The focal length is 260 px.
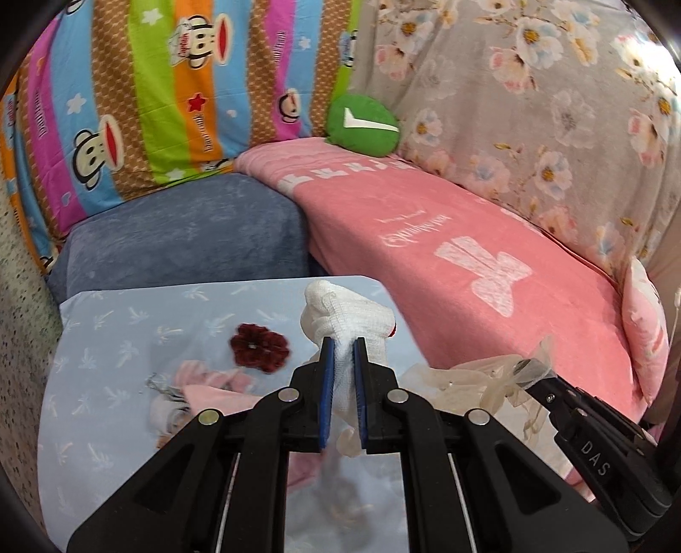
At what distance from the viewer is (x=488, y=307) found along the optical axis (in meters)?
0.442

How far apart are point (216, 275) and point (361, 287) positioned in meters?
0.376

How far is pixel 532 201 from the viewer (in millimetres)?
791

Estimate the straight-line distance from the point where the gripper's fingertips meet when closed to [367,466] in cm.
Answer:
22.6

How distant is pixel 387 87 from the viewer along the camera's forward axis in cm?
97.2

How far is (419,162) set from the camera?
1.095 meters

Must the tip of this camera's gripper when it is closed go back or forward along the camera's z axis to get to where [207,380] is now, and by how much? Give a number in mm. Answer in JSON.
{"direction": "forward", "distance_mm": 148}

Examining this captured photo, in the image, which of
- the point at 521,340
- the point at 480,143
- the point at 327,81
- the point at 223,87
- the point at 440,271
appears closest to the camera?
the point at 521,340

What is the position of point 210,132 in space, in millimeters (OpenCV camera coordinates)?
(-461, -496, 703)

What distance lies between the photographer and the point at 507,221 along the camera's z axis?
0.789 meters

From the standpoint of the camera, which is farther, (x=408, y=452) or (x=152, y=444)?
(x=152, y=444)

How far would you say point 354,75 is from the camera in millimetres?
963

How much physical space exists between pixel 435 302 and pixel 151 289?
21.64 inches

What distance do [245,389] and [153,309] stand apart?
0.231 meters

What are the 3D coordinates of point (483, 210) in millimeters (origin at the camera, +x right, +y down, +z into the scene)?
(490, -243, 823)

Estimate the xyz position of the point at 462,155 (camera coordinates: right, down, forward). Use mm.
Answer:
(481, -512, 925)

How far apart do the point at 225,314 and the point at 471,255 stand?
1.761ft

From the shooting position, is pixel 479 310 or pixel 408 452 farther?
pixel 479 310

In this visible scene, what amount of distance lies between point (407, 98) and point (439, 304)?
39.10 inches

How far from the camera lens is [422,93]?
0.883 meters

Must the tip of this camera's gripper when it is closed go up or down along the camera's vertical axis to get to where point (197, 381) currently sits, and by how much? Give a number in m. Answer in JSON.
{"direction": "down", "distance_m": 0.092}

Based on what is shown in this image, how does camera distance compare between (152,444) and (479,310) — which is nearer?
(152,444)

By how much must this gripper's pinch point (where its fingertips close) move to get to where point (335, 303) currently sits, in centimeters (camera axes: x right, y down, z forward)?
(-0.6, -2.2, 0.8)

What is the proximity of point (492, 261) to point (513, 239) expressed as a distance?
22.1 centimetres

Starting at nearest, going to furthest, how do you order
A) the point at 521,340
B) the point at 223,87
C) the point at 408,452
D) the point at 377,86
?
the point at 408,452
the point at 521,340
the point at 223,87
the point at 377,86

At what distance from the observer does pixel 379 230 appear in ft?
1.894

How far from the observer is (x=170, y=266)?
0.500 meters
